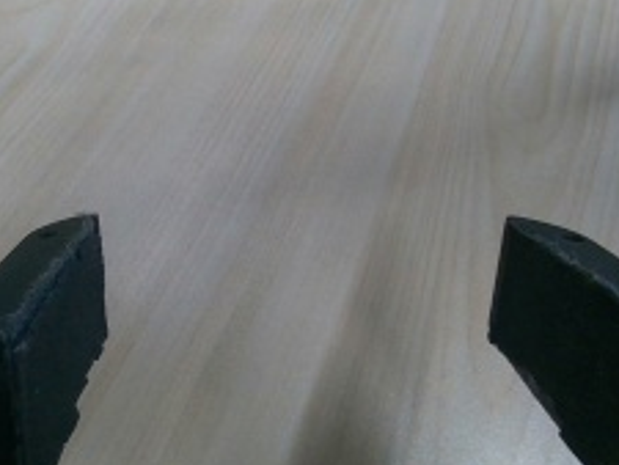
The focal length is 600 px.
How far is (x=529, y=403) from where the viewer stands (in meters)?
0.142

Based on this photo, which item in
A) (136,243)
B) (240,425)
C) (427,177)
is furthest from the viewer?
(427,177)

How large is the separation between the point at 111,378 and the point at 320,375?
4.8cm

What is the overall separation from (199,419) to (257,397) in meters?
0.014

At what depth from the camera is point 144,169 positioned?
0.165 meters

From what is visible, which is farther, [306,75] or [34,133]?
[306,75]

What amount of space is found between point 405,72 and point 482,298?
82 mm

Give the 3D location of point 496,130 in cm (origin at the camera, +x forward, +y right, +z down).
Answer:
(18.9, 5.7, -3.1)

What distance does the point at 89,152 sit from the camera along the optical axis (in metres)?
0.166

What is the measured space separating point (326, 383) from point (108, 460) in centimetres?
5.0

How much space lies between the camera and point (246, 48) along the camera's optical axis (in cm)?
19.7

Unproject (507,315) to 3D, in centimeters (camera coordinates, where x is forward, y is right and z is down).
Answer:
(10.1, 3.2, 1.3)

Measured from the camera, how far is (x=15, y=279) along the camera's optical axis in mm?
74

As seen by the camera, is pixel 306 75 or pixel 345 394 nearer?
pixel 345 394

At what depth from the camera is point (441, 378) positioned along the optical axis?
0.468 ft

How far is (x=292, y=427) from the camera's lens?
0.433 ft

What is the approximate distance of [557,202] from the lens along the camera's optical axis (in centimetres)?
17.6

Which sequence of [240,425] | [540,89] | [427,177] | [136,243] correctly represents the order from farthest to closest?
[540,89]
[427,177]
[136,243]
[240,425]

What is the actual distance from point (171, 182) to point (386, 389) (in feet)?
0.257

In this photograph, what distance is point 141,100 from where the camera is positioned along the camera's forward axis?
7.06 inches

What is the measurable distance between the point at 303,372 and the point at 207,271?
0.035 meters

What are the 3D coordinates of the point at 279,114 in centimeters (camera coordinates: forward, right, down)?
(18.2, -1.0, -3.6)

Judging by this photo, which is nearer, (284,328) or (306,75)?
(284,328)
